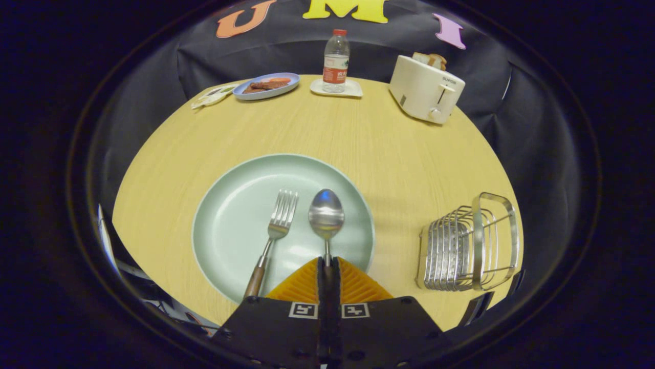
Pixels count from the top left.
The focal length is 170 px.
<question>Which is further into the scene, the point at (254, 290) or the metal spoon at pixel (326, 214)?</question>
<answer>the metal spoon at pixel (326, 214)</answer>
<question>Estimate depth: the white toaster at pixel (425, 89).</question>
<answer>around 24.1 centimeters</answer>
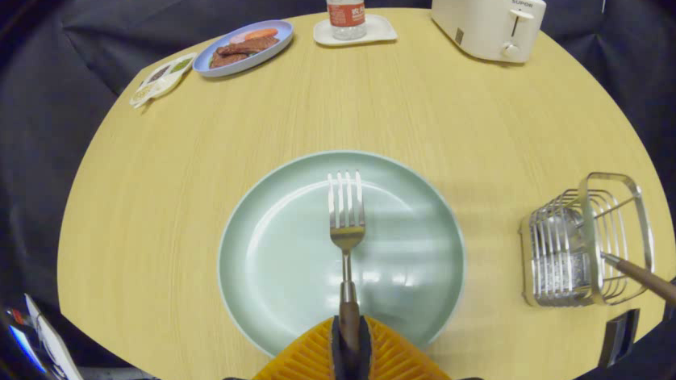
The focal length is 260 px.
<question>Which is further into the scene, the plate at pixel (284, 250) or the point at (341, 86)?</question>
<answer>the point at (341, 86)</answer>
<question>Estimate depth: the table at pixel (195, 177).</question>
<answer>around 27.7 centimeters</answer>
